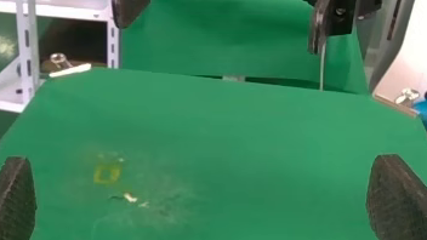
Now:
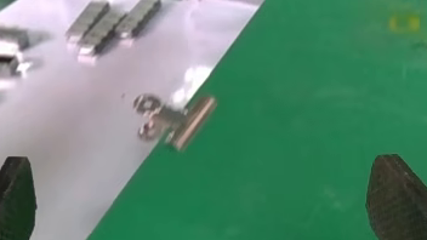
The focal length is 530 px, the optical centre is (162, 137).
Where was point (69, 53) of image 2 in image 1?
out of view
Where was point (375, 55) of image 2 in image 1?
[74, 211]
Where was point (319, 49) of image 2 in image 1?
hidden
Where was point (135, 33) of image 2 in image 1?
out of view
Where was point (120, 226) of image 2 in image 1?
out of view
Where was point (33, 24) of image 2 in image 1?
out of view
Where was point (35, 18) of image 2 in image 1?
out of view
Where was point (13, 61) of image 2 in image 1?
out of view
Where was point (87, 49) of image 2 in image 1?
out of view
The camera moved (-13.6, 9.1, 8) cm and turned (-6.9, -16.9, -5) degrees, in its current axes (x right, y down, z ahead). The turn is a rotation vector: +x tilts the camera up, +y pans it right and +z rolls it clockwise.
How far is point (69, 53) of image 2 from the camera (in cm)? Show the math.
Match in image 1: out of view, so can't triangulate
Estimated depth: about 77.7 cm
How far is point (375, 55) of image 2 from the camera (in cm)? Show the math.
Match in image 1: (74, 211)
Lens distortion: small
Without the rotation = (74, 211) rotated by (6.9, 16.9, 5) degrees = (228, 145)
Parallax in x = 228 - 375 = -147 px
Pixels from centre = 228 - 162 = 66 px
Depth = (focal length * move right - pixels from centre * move ahead) / parallax = (530 * (-13.6) - 66 * 8) / (-147) = (-7208 - 528) / (-147) = -7736 / (-147) = 52.6 cm
